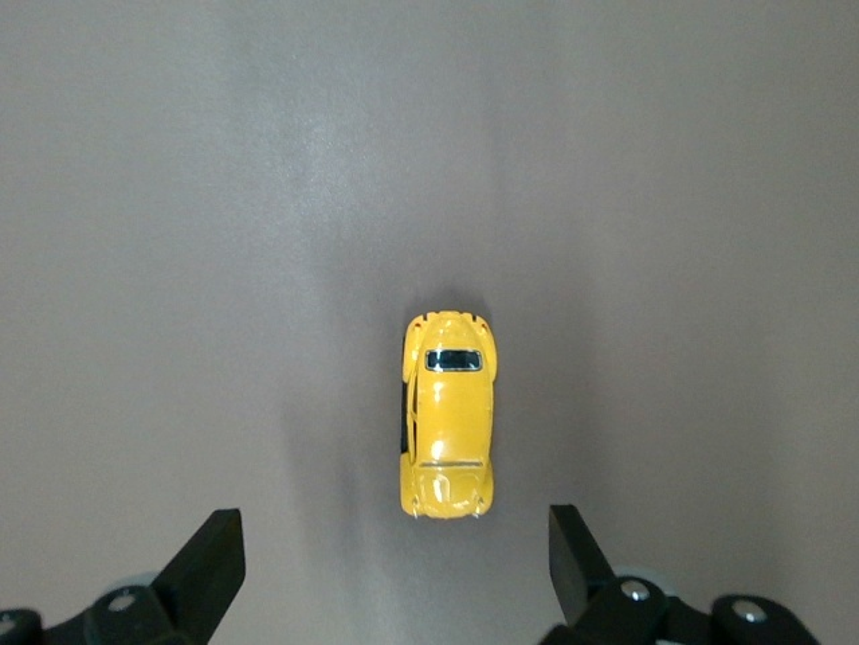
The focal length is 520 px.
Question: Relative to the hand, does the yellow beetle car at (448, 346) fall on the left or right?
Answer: Right.

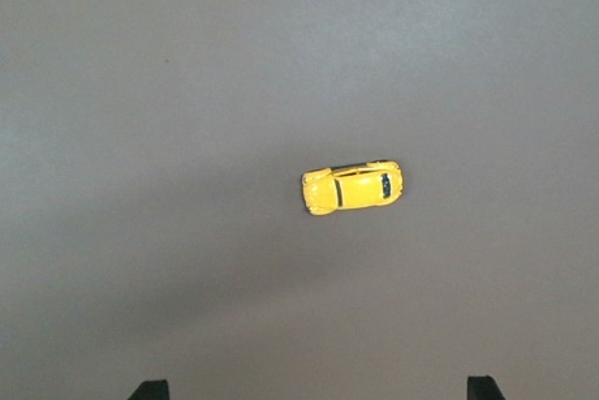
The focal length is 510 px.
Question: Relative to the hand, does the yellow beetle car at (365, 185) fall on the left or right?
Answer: Right.

